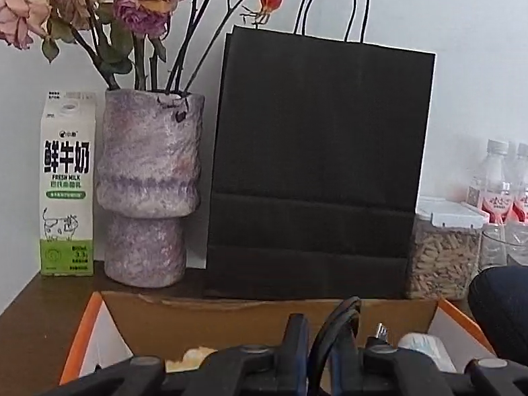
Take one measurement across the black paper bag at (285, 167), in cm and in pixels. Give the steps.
Actual size ≈ 25.0 cm
Endpoints: (214, 159), (417, 183)
Size in the image = √((417 − 214)² + (183 − 159)²) = 204 px
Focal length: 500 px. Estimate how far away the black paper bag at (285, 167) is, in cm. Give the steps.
Depth = focal length × actual size ÷ size in the image = 500 × 25.0 ÷ 204 = 61.3 cm
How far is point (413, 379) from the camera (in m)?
0.088
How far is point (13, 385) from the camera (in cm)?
34.6
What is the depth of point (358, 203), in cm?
61.9
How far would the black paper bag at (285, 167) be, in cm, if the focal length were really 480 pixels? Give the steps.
Depth = focal length × actual size ÷ size in the image = 480 × 25.0 ÷ 204 = 58.8 cm
